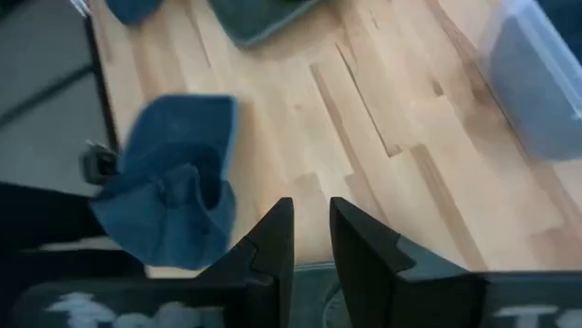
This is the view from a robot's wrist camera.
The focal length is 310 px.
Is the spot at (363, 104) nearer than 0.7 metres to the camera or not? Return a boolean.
true

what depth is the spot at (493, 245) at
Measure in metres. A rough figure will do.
0.32 metres

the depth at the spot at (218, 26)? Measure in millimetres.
465 millimetres

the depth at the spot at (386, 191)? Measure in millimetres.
362 millimetres

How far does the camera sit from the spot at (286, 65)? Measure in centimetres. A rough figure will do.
42 centimetres

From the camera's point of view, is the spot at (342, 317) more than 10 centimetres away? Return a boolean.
true

